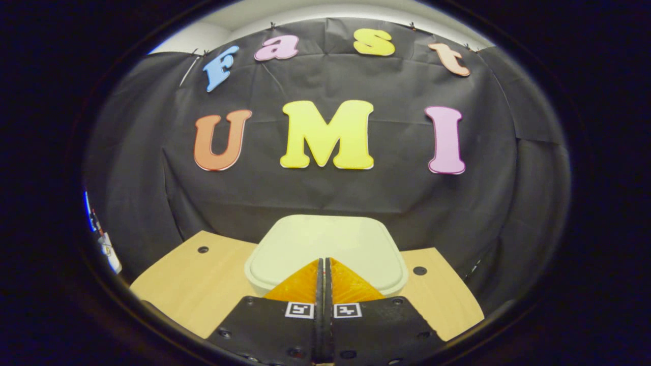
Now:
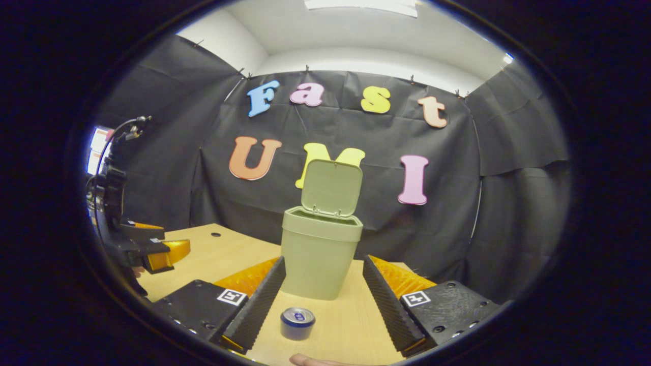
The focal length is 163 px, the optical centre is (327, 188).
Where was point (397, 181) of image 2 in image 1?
[424, 142]
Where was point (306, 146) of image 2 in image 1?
[286, 108]
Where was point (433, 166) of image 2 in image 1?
[468, 122]
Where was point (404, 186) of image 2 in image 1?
[435, 148]
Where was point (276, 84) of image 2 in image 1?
[236, 49]
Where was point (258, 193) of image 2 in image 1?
[236, 186]
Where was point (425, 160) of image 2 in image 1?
[457, 114]
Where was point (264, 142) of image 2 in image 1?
[229, 116]
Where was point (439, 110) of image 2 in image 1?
[456, 57]
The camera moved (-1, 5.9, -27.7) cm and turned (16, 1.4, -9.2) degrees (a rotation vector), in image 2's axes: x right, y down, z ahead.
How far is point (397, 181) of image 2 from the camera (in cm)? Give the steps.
In image 1: (424, 142)
Lens distortion: too large to triangulate
Estimated depth: about 80.4 cm
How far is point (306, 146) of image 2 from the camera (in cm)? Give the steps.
In image 1: (286, 108)
Lens distortion: too large to triangulate
Estimated depth: about 91.7 cm
